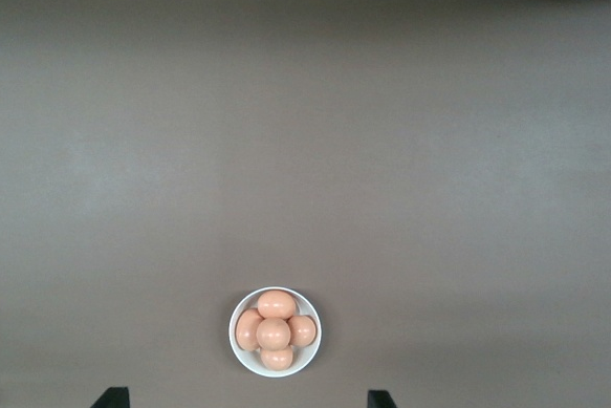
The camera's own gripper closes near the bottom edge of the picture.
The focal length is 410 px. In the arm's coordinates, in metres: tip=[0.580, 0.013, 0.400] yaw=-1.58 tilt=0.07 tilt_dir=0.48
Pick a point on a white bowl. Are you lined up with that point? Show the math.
White bowl: pixel (304, 353)
Spot straight below the gripper: (278, 278)
Gap right in the picture ≈ 0.035 m
Gap up in the picture ≈ -0.097 m
Picture right, in the arm's axes = (cos(yaw), sin(yaw)) = (cos(-1.58), sin(-1.58)) = (-0.009, -1.000)
Picture up, in the arm's axes = (-sin(yaw), cos(yaw)) = (1.000, -0.009)
Move = gap right × picture right + gap up × picture up = 0.035 × (-0.009, -1.000) + (-0.097) × (1.000, -0.009) = (-0.097, -0.034) m
Target = tip + move = (0.580, 0.013) + (-0.097, -0.034) = (0.483, -0.021) m
Distance to move = √((-0.097)² + (-0.034)²) = 0.103 m
Lined up (within 0.02 m)? 0.103 ≥ 0.02, so no
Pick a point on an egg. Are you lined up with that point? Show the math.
Egg: pixel (274, 333)
Spot straight below the gripper: (278, 278)
Gap right in the picture ≈ -0.004 m
Gap up in the picture ≈ -0.061 m
Picture right, in the arm's axes = (cos(yaw), sin(yaw)) = (cos(-1.58), sin(-1.58)) = (-0.009, -1.000)
Picture up, in the arm's axes = (-sin(yaw), cos(yaw)) = (1.000, -0.009)
Move = gap right × picture right + gap up × picture up = -0.004 × (-0.009, -1.000) + (-0.061) × (1.000, -0.009) = (-0.061, 0.005) m
Target = tip + move = (0.580, 0.013) + (-0.061, 0.005) = (0.519, 0.018) m
Distance to move = √((-0.061)² + 0.005²) = 0.061 m
Lined up (within 0.02 m)? 0.061 ≥ 0.02, so no
